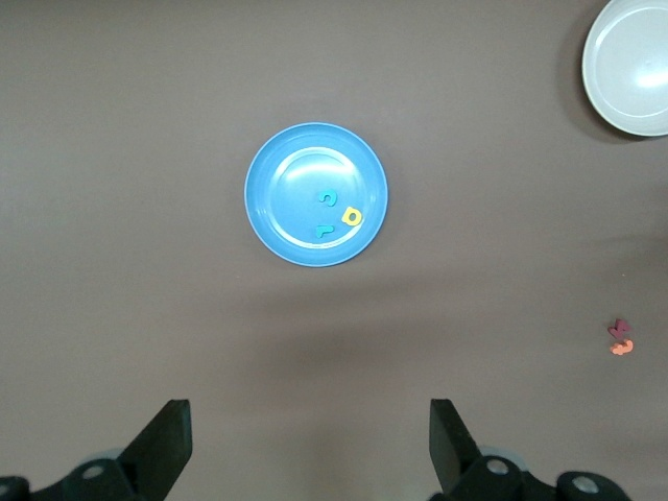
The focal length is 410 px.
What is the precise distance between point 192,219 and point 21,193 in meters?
0.26

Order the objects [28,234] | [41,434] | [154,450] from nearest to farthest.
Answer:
[154,450] < [28,234] < [41,434]

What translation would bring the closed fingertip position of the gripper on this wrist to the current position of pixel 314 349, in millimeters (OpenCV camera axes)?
(-24, 81, 452)

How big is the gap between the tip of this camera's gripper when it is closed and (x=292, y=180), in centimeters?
44.6

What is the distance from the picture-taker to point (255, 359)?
2.036 feet

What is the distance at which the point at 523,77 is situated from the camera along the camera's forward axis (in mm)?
555

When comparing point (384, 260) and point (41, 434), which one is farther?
point (41, 434)

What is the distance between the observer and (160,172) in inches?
22.88

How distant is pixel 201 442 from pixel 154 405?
0.310 ft

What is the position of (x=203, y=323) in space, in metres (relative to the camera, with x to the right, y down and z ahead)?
(-0.204, 0.103, 0.613)

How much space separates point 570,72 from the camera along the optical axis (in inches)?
21.80

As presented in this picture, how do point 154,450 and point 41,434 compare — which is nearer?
point 154,450

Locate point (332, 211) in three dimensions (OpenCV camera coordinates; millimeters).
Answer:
(-7, -62, 580)

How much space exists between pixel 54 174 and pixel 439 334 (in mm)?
615

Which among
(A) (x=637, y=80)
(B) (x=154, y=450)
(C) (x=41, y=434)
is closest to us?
(B) (x=154, y=450)

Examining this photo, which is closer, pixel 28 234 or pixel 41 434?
pixel 28 234

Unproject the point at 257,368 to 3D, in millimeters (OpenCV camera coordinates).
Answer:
(-123, 176, 623)

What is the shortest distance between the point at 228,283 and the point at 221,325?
6.6 cm

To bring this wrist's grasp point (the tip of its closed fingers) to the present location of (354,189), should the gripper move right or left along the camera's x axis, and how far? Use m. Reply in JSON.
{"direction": "right", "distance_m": 0.034}

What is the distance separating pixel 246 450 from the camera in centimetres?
64.4

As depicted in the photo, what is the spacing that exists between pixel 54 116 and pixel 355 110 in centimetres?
42.8

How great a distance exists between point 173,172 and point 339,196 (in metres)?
0.24

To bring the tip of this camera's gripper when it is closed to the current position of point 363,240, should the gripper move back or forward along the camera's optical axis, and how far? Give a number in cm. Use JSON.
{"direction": "forward", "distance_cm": 40.8}

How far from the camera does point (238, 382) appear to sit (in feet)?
2.06

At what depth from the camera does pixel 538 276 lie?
1.954 ft

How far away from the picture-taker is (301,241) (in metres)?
0.58

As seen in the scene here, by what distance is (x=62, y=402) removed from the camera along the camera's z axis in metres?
0.64
